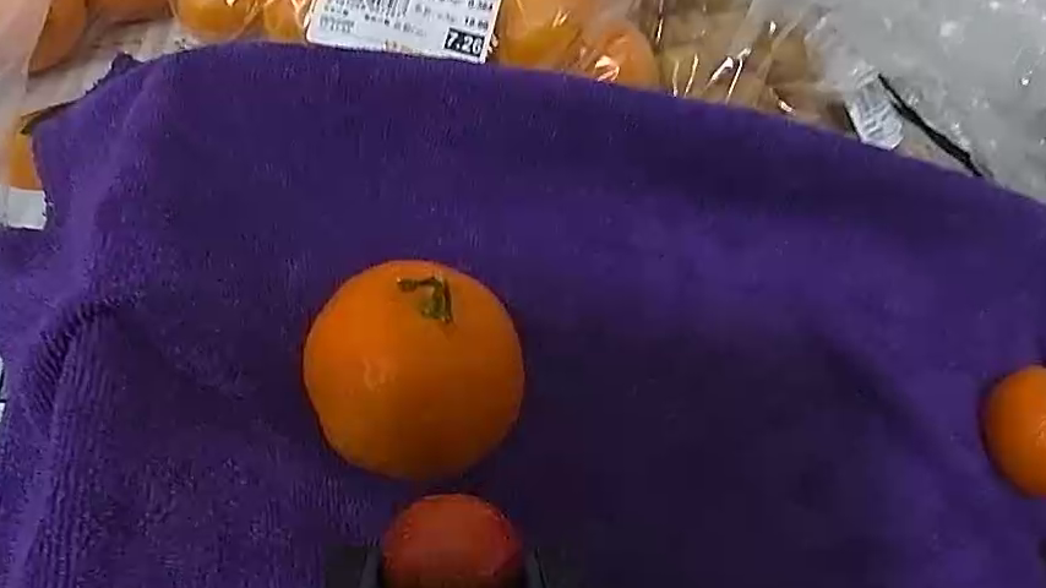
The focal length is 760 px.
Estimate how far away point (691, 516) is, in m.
0.163
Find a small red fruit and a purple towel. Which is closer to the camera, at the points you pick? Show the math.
Small red fruit: pixel (452, 548), depth ≈ 11.4 cm
Purple towel: pixel (707, 290), depth ≈ 20.2 cm
Depths: 11.4 < 20.2
Answer: small red fruit
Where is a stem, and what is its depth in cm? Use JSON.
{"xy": [435, 300], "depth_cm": 13.5}
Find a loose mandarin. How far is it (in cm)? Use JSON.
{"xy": [1040, 431], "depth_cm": 17.3}
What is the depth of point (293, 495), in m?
0.139
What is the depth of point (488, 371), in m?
0.137
